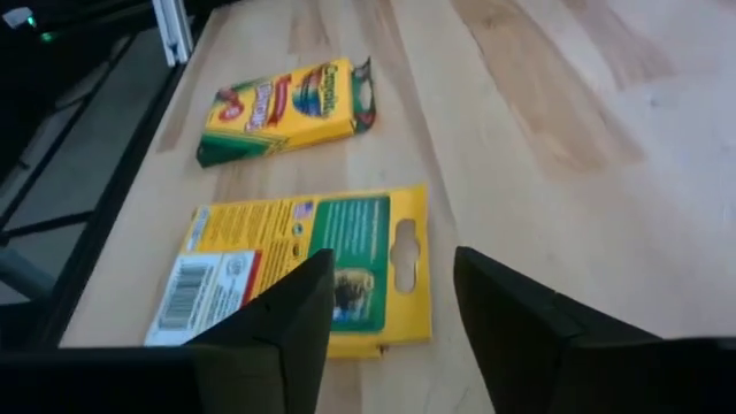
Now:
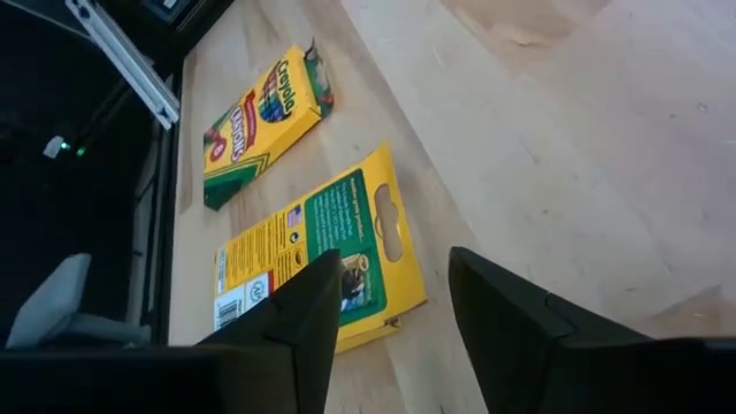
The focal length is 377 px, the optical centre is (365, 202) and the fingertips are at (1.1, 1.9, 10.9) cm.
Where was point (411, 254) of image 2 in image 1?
[425, 294]
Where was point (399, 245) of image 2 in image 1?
[413, 280]
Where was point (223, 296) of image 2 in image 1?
[192, 255]
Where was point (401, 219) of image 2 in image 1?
[423, 258]
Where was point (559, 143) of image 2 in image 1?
[570, 252]
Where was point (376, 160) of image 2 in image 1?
[408, 196]
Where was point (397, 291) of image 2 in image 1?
[398, 321]
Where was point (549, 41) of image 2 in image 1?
[581, 166]
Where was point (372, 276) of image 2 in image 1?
[374, 297]
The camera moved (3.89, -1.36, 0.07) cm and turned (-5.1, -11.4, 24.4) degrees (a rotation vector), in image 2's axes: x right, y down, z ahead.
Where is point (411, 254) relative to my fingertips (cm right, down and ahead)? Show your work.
Same point in image 1: (425, 294)
Lens distortion: small
Without the rotation = (425, 294) rotated by (5.1, 11.4, -24.4) degrees = (530, 214)
Shift in x = 530 − 411 = 119 px
Pixels from centre = 530 − 365 = 165 px
Depth = (focal length × move right − pixels from centre × move ahead) ÷ shift = (377 × 3.89 − 165 × 0.07) ÷ 119 = (1466.53 − 11.55) ÷ 119 = 1454.98 ÷ 119 = 12.2 cm
Right of the camera = (x − centre x) × depth ÷ focal length = (411 − 365) × 12.2 ÷ 377 = 1.5 cm
Down from the camera = (y − centre y) × depth ÷ focal length = (254 − 202) × 12.2 ÷ 377 = 1.7 cm
Offset = (right, down, depth) − fingertips = (1.5, 1.7, 12.2) − (1.1, 1.9, 10.9) = (0.4, -0.2, 1.3) cm
Would closing now pinch that exact spot? maybe
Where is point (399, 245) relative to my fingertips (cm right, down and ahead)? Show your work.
Same point in image 1: (413, 280)
Lens distortion: small
Without the rotation = (413, 280) rotated by (5.1, 11.4, -24.4) degrees = (512, 206)
Shift in x = 512 − 399 = 113 px
Pixels from centre = 512 − 365 = 147 px
Depth = (focal length × move right − pixels from centre × move ahead) ÷ shift = (377 × 3.89 − 147 × 0.07) ÷ 113 = (1466.53 − 10.29) ÷ 113 = 1456.24 ÷ 113 = 12.9 cm
Right of the camera = (x − centre x) × depth ÷ focal length = (399 − 365) × 12.9 ÷ 377 = 1.2 cm
Down from the camera = (y − centre y) × depth ÷ focal length = (245 − 202) × 12.9 ÷ 377 = 1.5 cm
Offset = (right, down, depth) − fingertips = (1.2, 1.5, 12.9) − (1.1, 1.9, 10.9) = (0.1, -0.4, 2.0) cm
Would closing now pinch that exact spot? no
